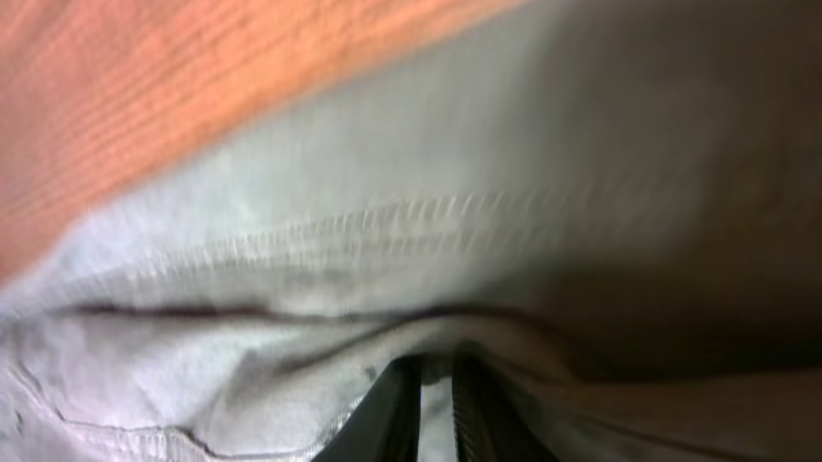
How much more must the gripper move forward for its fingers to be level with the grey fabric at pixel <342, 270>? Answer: approximately 0.9 in
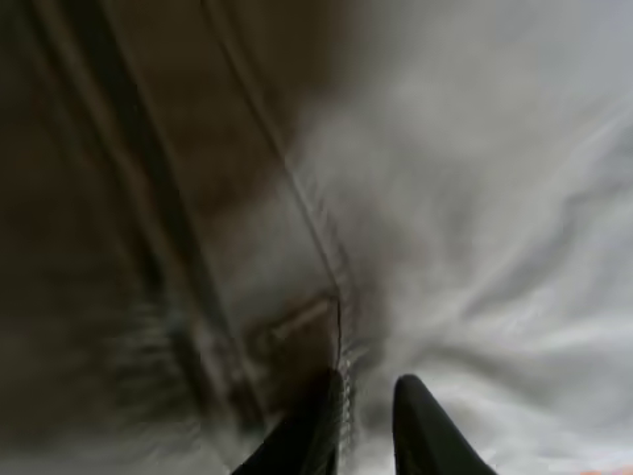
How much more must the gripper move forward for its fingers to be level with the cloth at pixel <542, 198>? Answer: approximately 1.3 in
